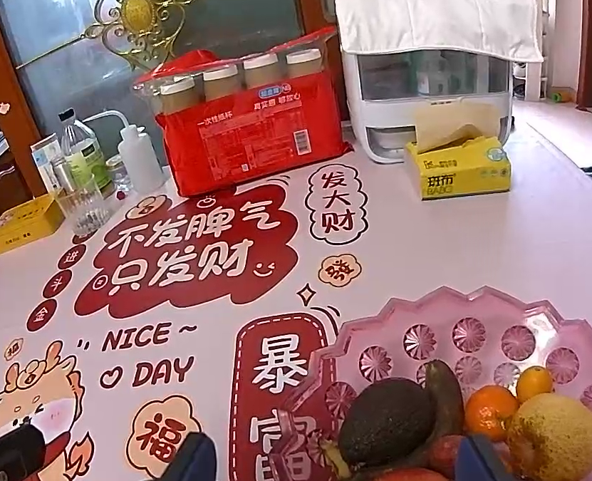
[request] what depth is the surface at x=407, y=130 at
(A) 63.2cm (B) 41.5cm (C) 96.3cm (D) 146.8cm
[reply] A
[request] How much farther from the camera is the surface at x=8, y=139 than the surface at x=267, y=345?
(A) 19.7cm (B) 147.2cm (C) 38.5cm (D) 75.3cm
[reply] C
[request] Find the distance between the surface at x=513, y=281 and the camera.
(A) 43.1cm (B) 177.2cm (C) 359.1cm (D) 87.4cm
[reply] A
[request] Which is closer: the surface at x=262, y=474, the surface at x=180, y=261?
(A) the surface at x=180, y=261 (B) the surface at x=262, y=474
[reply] B
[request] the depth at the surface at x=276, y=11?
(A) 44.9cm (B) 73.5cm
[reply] B
